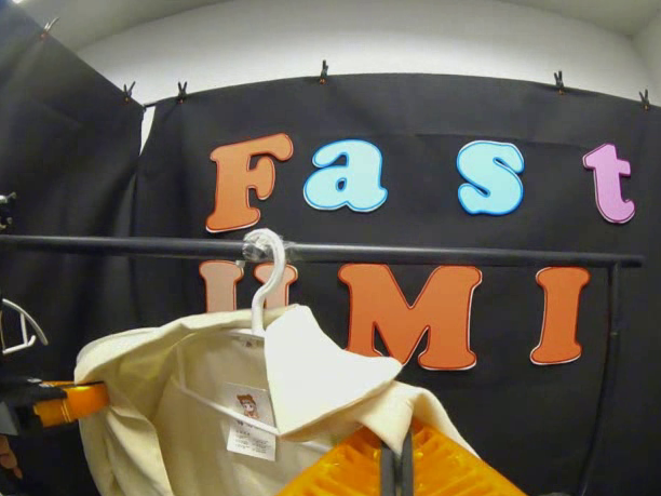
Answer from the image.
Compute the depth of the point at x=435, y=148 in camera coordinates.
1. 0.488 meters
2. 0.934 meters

2.

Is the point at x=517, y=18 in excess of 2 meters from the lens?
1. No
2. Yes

1.

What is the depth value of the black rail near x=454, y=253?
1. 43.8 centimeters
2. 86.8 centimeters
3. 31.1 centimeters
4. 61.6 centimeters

3.

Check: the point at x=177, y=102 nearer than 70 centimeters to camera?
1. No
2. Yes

1.

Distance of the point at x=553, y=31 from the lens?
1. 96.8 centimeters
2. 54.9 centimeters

1.

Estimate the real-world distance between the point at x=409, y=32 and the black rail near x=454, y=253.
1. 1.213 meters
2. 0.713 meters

1.

